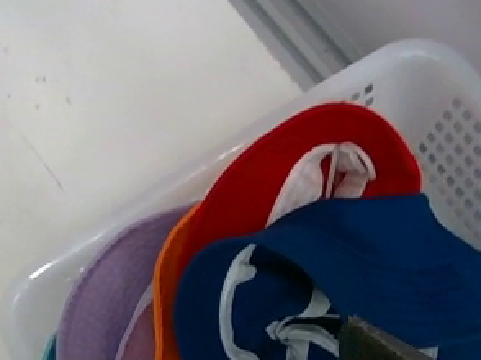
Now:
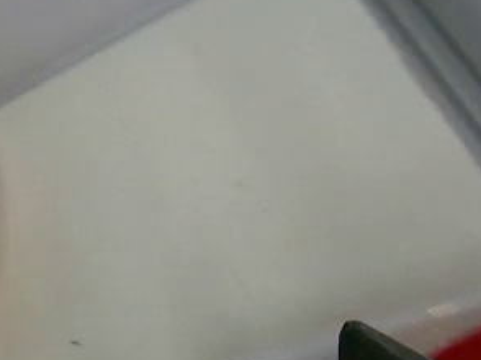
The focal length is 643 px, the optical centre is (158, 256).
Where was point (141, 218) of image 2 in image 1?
out of view
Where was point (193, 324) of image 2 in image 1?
[9, 218]
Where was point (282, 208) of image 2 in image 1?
[81, 94]
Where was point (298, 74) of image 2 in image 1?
out of view
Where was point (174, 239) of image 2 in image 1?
out of view
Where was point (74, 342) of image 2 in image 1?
out of view
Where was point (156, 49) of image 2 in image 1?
out of view
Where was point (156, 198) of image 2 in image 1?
out of view
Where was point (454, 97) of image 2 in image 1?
out of view
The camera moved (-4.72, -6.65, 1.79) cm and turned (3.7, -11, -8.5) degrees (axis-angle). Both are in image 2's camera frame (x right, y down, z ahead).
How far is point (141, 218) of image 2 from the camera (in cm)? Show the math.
Match in image 1: out of view, so can't triangulate
Depth by eye ~ 60.6 cm
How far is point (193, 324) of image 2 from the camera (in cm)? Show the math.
Match in image 1: (9, 218)
Lens distortion: small
Corrected for the turn = (9, 218) rotated by (-3.7, 11, 8.5) degrees = (139, 248)
Parallax in y = 248 - 324 = -76 px
Pixels from centre = 248 - 256 = -8 px
Depth = (focal length * move down - pixels from centre * move ahead) / parallax = (643 * (-6.65) - (-8) * 1.79) / (-76) = (-4275.95 - (-14.32)) / (-76) = -4261.63 / (-76) = 56.1 cm
